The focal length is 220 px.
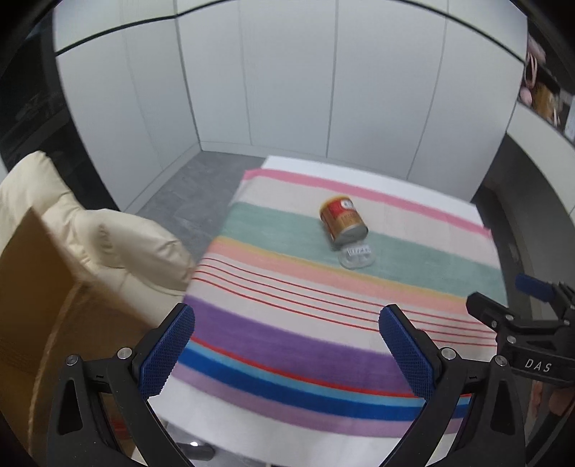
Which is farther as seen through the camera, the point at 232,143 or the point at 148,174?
the point at 232,143

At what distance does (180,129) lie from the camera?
1.15 metres

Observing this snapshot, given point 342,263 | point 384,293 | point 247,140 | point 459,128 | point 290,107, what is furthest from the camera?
point 247,140

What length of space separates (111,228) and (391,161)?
3.924 feet

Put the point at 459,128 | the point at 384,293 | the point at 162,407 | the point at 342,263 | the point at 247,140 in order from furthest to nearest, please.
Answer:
the point at 247,140 > the point at 459,128 > the point at 342,263 > the point at 384,293 > the point at 162,407

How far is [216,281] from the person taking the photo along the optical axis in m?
0.30

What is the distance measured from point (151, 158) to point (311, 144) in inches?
36.38

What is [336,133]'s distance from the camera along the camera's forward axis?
1.02 meters

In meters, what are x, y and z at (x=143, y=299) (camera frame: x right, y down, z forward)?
(-0.253, 0.101, 0.325)

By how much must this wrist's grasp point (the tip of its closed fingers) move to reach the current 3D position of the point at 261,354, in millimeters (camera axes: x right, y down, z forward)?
(-29, 99, 108)

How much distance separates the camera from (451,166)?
86.4 centimetres

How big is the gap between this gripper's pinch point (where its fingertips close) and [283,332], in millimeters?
147

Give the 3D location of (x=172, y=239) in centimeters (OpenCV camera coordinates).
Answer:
(-16.5, -0.5, 29.3)

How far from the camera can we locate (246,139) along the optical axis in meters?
1.24

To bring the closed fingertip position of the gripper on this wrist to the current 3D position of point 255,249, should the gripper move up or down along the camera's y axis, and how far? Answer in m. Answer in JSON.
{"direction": "up", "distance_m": 0.025}

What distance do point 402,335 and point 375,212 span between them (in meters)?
0.34

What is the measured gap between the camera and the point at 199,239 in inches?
37.02

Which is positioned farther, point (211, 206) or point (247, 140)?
point (247, 140)

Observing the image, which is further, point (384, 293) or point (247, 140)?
point (247, 140)

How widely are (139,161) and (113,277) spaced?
0.92 m

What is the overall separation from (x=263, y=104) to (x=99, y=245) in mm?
1065

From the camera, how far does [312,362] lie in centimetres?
23.3

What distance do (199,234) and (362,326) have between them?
34.21 inches

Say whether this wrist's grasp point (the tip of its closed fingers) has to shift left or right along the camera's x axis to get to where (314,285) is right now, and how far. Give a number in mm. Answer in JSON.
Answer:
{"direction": "right", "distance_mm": 40}

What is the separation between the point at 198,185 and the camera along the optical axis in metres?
1.17

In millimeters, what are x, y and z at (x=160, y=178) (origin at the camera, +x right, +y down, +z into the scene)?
(-768, -393, 1155)

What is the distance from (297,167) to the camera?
464mm
